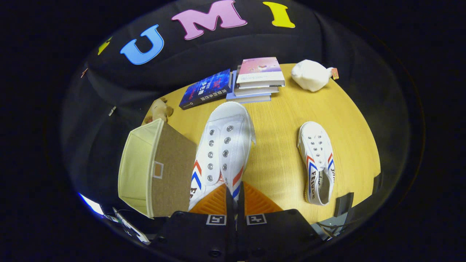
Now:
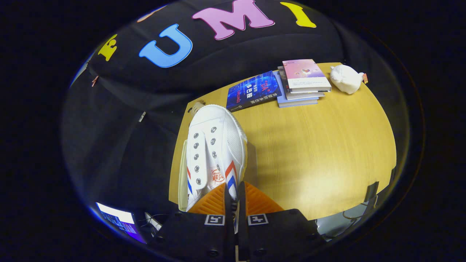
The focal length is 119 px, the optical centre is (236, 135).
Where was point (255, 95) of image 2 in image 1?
[205, 92]
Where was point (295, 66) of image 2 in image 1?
[254, 63]
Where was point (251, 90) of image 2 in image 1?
[204, 87]
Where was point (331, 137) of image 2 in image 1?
[280, 135]
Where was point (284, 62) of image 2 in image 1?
[244, 60]
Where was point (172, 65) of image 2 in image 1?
[143, 63]
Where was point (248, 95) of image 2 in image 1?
[200, 92]
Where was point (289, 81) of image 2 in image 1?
[239, 76]
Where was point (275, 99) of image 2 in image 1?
[225, 96]
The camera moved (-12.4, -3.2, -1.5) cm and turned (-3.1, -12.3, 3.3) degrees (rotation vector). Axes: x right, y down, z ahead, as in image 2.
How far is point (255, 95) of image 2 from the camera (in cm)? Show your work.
Same point in image 1: (205, 92)
Lens distortion: too large to triangulate
Estimated depth ≈ 47.7 cm
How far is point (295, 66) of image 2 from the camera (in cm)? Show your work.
Same point in image 1: (254, 63)
Lens distortion: too large to triangulate
Estimated depth ≈ 40.4 cm
